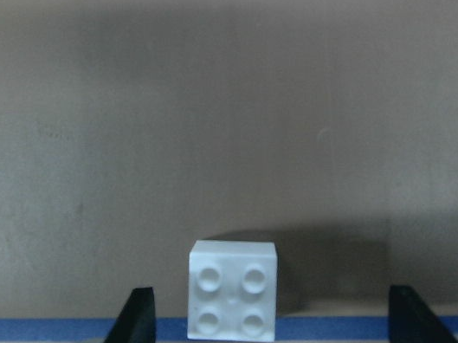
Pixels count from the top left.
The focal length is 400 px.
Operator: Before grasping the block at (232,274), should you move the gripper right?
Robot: no
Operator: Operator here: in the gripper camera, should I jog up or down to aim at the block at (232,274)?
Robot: up
